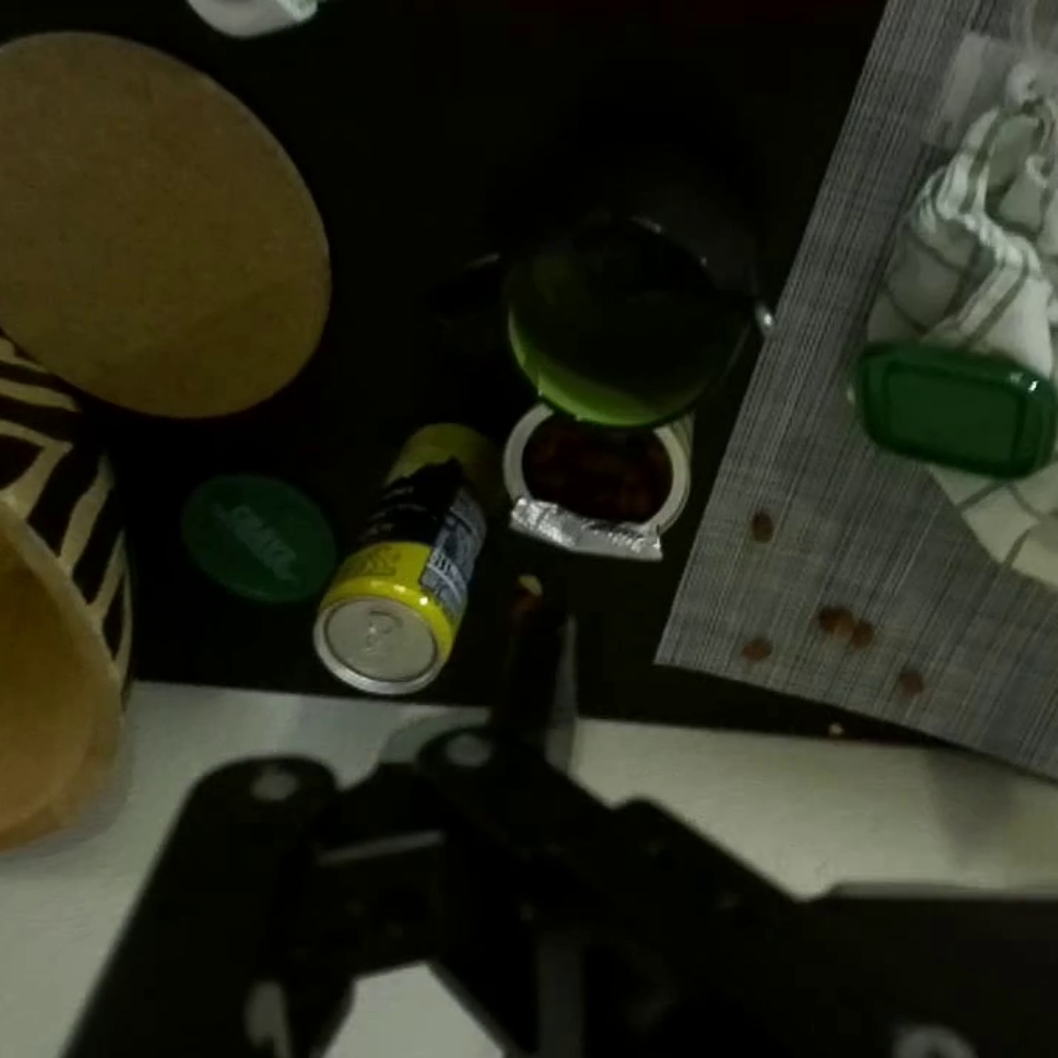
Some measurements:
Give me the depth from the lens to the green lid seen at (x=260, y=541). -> 60.3 cm
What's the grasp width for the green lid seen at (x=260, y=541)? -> 8.6 cm
